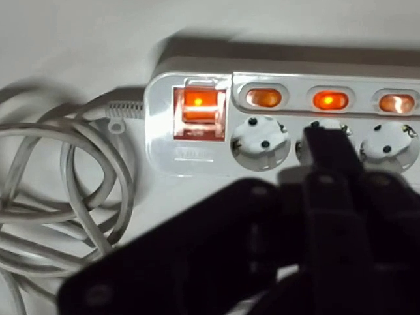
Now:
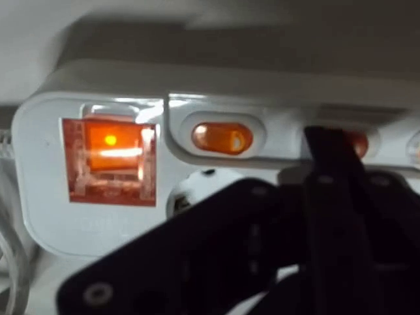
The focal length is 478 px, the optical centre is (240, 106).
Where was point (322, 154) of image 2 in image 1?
on the gripper
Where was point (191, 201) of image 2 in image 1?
[241, 143]
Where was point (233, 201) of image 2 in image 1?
on the gripper
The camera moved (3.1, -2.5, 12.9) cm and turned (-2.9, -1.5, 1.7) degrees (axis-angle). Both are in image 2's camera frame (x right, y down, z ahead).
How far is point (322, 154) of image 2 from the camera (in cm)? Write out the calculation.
In image 1: it moves with the camera, so can't triangulate
Depth by eye ≈ 14.6 cm
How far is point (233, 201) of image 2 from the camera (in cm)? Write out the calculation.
In image 1: it moves with the camera, so can't triangulate
Depth by eye ≈ 11.5 cm
